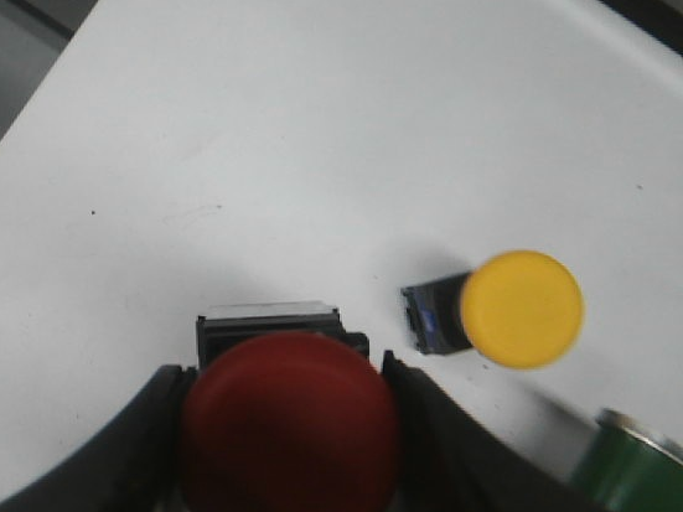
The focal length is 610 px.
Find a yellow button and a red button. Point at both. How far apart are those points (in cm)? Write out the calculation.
Yellow button: pixel (522, 304), depth ≈ 18.8 cm
Red button: pixel (290, 443), depth ≈ 10.1 cm
Offset across the image ≈ 7.4 cm
Depth offset = 18.8 - 10.1 = 8.7 cm
Total distance = √(offset across the image² + depth offset²) = √(7.4² + 8.7²) = 11.4 cm
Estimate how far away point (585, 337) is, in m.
0.27
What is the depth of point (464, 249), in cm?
26.5
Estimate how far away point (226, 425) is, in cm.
10.1
